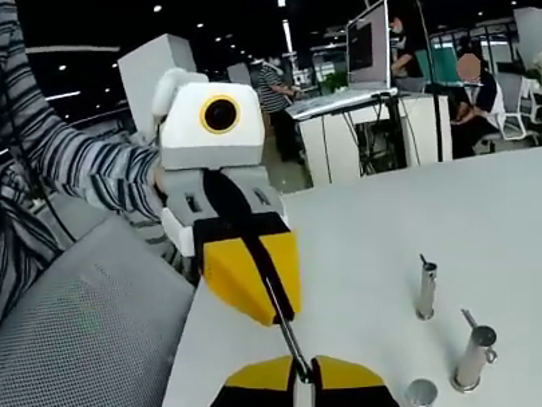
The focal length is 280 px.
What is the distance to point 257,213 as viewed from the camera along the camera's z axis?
16.8cm

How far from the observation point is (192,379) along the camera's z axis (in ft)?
0.778

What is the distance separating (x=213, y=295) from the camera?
0.361 m

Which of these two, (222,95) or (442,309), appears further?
(442,309)

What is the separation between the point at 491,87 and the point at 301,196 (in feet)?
7.214

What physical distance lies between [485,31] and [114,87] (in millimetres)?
6370

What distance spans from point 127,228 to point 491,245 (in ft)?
1.640

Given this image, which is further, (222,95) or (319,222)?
(319,222)

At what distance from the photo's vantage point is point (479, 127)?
1802 millimetres

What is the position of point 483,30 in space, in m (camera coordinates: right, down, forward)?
(3.501, -3.131, 3.111)

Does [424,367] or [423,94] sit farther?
[423,94]

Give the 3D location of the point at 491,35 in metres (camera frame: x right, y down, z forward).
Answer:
(3.632, -3.041, 3.063)

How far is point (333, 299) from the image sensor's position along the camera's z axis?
299 millimetres

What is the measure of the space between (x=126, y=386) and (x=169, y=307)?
12.6 cm

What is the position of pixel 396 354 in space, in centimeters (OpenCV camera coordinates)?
(11.1, 13.2, 20.8)

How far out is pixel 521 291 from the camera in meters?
0.207

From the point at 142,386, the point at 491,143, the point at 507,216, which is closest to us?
the point at 142,386

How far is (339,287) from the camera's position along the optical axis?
31.3 centimetres

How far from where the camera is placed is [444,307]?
9.24 inches

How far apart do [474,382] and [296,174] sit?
126.15 inches

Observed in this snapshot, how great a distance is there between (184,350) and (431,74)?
1897 millimetres

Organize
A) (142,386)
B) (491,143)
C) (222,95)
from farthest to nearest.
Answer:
(491,143) → (142,386) → (222,95)

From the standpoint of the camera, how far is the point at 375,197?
50.4cm
